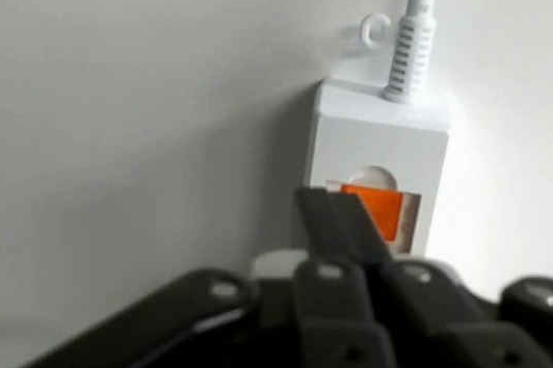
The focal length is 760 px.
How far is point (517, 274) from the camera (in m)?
0.317
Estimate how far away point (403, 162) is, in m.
0.272
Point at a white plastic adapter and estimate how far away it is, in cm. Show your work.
Position in the image: (376, 136)
Opposite edges: (308, 157), (441, 177)
Span in pixels = sqrt((441 - 308)^2 + (177 - 157)^2) = 134 px
Actual span ≈ 4.8 cm
Depth = focal length * actual span / span in pixels = 760 * 4.8 / 134 = 27.2 cm
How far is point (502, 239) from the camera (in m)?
0.313
